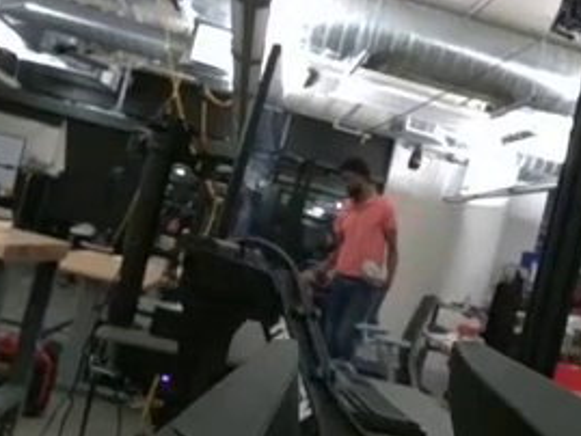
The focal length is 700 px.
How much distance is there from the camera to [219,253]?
681 millimetres

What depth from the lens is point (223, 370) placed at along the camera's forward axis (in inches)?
27.43

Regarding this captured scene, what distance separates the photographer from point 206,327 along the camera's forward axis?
69.1 cm

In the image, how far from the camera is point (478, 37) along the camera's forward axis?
174.16 inches

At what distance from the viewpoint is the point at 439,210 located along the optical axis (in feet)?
18.713
